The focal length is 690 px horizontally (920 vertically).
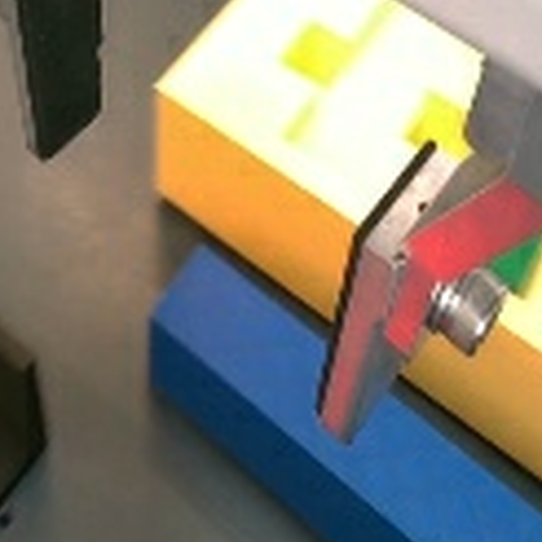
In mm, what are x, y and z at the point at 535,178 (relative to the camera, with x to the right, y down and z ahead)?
(35, -9, 101)

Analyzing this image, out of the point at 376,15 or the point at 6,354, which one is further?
the point at 376,15

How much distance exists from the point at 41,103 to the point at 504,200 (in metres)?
0.113

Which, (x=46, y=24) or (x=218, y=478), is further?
(x=218, y=478)

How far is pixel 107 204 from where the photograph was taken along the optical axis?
35.5 centimetres

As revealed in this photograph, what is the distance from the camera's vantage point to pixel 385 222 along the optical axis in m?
0.119

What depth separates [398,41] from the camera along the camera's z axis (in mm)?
366

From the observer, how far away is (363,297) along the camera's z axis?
0.400ft

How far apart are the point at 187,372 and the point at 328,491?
6.7cm

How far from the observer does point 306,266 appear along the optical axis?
1.070 ft

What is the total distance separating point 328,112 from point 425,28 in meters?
0.073

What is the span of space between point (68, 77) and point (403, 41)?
0.752 ft

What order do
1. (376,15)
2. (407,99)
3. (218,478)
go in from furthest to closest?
(376,15) → (407,99) → (218,478)

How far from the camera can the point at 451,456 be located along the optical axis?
0.268m

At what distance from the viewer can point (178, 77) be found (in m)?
0.327

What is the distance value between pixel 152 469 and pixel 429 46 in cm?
20.8

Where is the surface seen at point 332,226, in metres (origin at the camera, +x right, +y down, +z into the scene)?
(0.025, -0.013, 0.305)

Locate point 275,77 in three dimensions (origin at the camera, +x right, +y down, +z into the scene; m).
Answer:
(0.001, -0.067, 0.336)

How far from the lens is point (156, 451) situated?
28.9 cm

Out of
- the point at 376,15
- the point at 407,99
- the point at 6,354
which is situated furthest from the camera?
the point at 376,15

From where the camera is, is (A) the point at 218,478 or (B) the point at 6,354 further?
(A) the point at 218,478

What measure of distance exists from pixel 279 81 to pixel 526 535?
0.593 ft

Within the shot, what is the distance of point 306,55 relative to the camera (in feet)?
1.216
